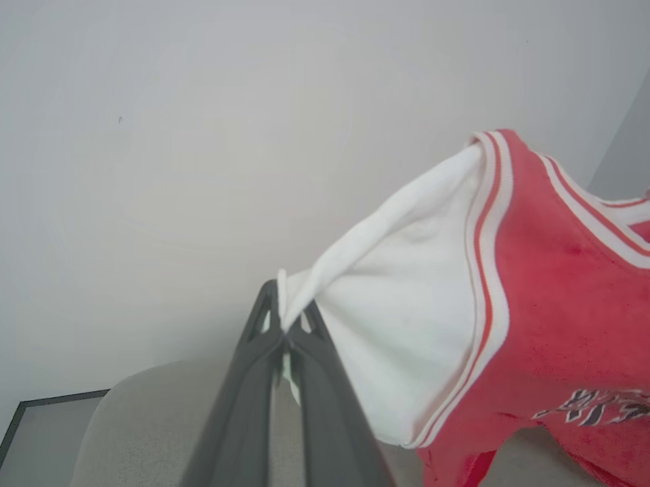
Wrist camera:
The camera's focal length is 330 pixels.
**Question:** what is distance of the surface at column 637, row 144 to the camera
**Answer:** approximately 62.0 cm

**Question:** what is distance of the surface at column 277, row 179 to the camera
**Answer:** approximately 49.8 cm

**Question:** what is distance of the surface at column 66, row 97 to the camera
**Answer:** approximately 36.3 cm

**Question:** what is distance of the surface at column 26, row 96 to the camera
**Answer:** approximately 35.0 cm

**Question:** what is distance of the surface at column 56, row 267 to the camera
**Answer:** approximately 49.1 cm

**Question:** what is distance of the surface at column 302, row 137 to the camera
**Answer:** approximately 46.9 cm

**Question:** how far the surface at column 277, row 179 from the surface at column 100, row 264
**Answer:** approximately 32.7 cm

**Question:** Please determine how far apart the surface at column 302, row 137 and the surface at column 26, row 96 are.
**Answer:** approximately 34.3 cm

